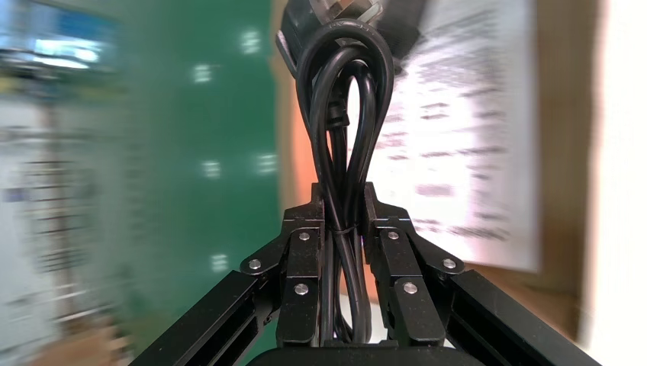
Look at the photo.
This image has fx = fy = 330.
Depth check: which is nearer the camera, the point at (295, 276) or the point at (487, 247)? Answer: point at (295, 276)
How far does the point at (548, 214) lie from the point of view of this shot? In millimeters, please. No need to be exact. Answer: 210
Camera-to-point at (416, 131) range? In millimeters, please. No need to be exact. Answer: 272
